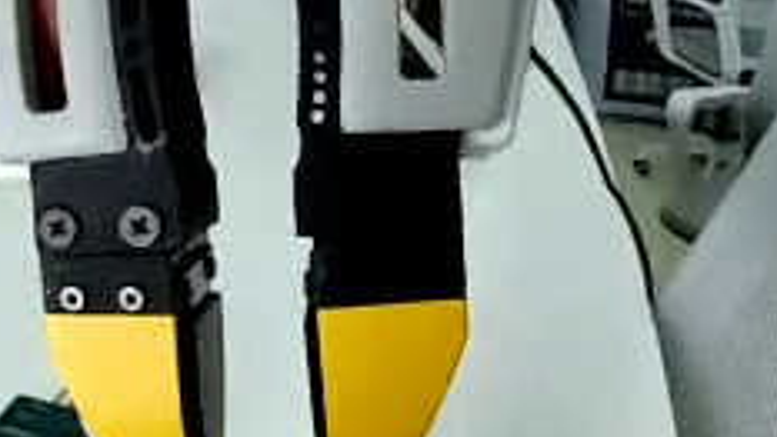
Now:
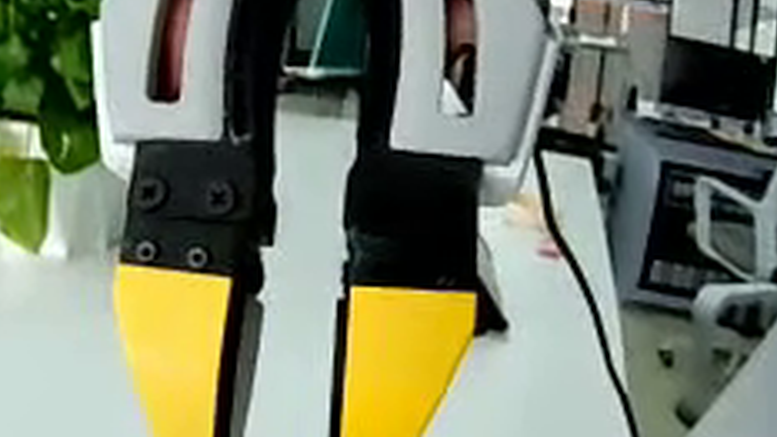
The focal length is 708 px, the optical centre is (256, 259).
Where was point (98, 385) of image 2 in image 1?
hidden
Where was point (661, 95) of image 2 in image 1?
out of view
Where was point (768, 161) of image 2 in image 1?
out of view
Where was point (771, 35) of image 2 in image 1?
out of view
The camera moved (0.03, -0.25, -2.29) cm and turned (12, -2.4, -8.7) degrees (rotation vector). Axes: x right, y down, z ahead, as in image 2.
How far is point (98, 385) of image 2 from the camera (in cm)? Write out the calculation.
Match in image 1: hidden, so can't triangulate
Depth by eye ~ 44.8 cm
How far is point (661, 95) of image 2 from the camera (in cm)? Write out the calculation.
Match in image 1: out of view, so can't triangulate
Depth by eye ~ 287.2 cm
